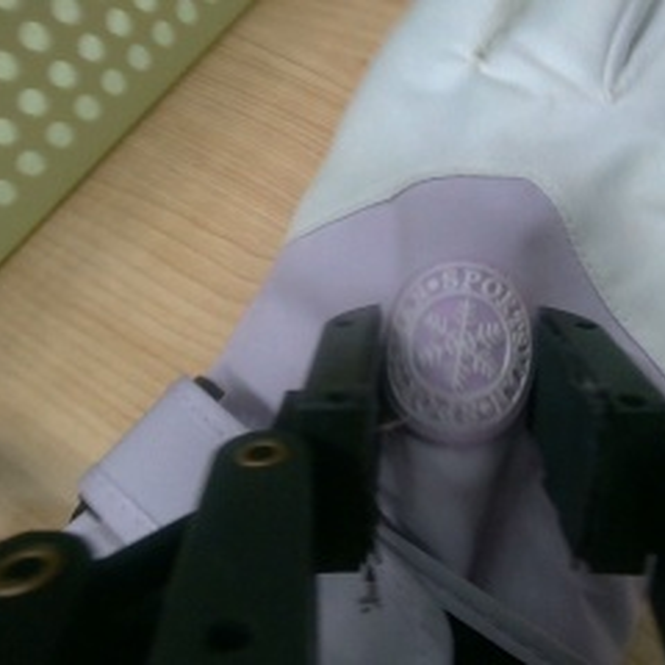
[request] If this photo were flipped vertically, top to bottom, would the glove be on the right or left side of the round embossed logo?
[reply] Right
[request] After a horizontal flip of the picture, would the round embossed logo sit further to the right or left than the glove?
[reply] Right
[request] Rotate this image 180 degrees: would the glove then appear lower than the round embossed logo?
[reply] Yes
